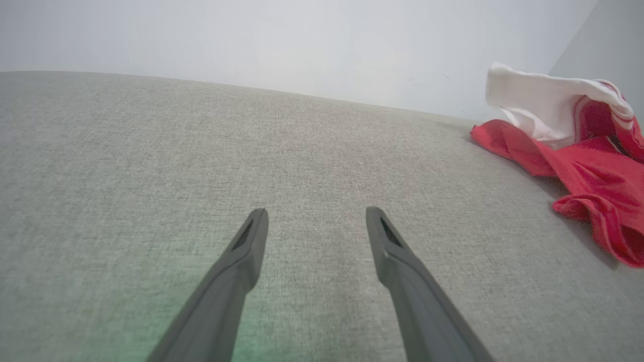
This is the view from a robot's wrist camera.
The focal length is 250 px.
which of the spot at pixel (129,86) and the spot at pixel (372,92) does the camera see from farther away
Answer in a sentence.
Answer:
The more distant is the spot at pixel (372,92).
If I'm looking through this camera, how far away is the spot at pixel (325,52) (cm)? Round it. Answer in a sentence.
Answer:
The depth is 41 cm.
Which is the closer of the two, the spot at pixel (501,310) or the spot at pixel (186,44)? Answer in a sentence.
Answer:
The spot at pixel (501,310) is the nearer one.
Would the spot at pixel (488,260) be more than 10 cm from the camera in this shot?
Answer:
yes
